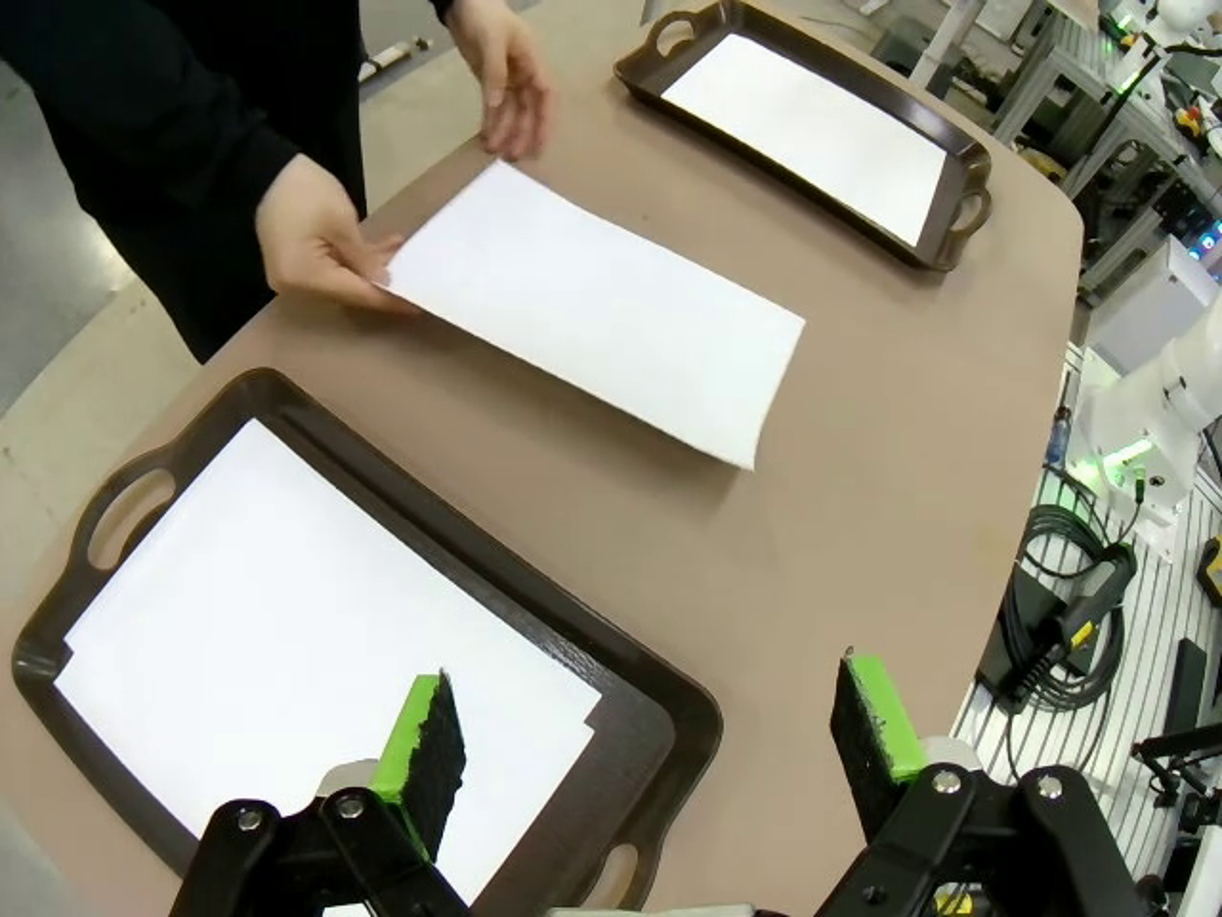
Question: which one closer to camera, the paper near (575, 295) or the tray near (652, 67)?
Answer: The paper.

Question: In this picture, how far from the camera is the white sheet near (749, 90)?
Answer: 66.1 centimetres.

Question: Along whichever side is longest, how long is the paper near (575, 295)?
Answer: 29.9 centimetres.

